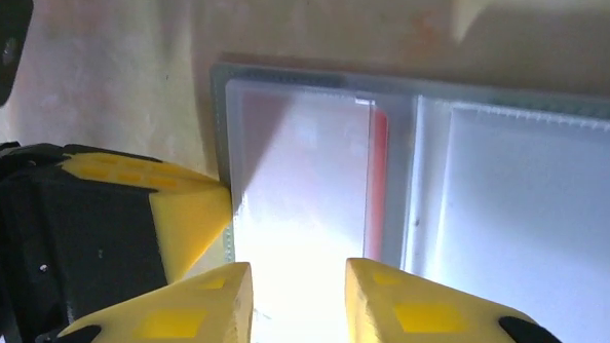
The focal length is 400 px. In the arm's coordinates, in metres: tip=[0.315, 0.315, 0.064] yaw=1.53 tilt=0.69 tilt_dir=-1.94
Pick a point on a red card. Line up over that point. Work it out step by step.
Red card: pixel (376, 174)
Going straight down, the gripper lands at: (377, 216)
Offset right in the image ≈ -0.001 m
Offset up in the image ≈ 0.014 m
Image right, in the arm's axes = (cos(yaw), sin(yaw)) = (cos(1.53), sin(1.53)) = (0.041, 0.999)
Image up, in the arm's axes = (-sin(yaw), cos(yaw)) = (-0.999, 0.041)
Move = offset right * image right + offset up * image up = -0.001 * (0.041, 0.999) + 0.014 * (-0.999, 0.041) = (-0.014, 0.000) m
Goal = tip + move = (0.315, 0.315) + (-0.014, 0.000) = (0.301, 0.315) m
Distance to move = sqrt((-0.014)^2 + 0.000^2) = 0.014 m
Lined up already (within 0.02 m)? 0.014 < 0.02, so yes
